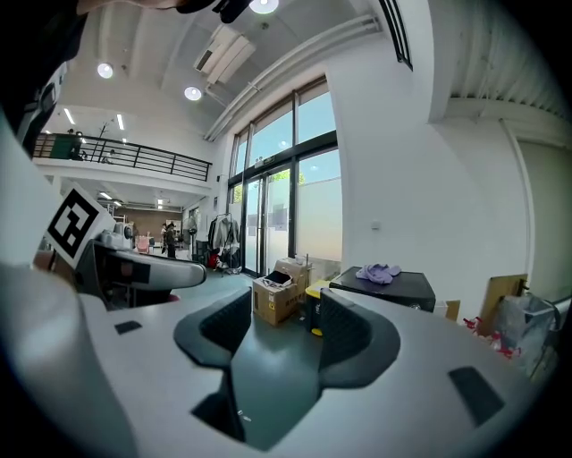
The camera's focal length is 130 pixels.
please estimate depth for the machine at 390,289 approximately 57 centimetres
The point at 227,270 is how far from the camera? approximately 303 centimetres
Has the point at 208,172 got more than 700 centimetres of space between it and the camera? no
Which is at a greater distance from the camera, the point at 200,199 or the point at 394,254? the point at 200,199
